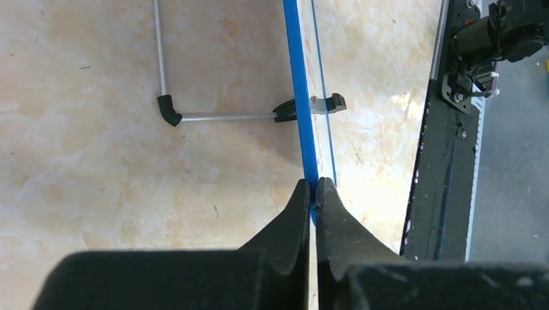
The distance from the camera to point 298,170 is 363 millimeters.
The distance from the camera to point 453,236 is 469 millimeters.
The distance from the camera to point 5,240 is 248 millimeters.
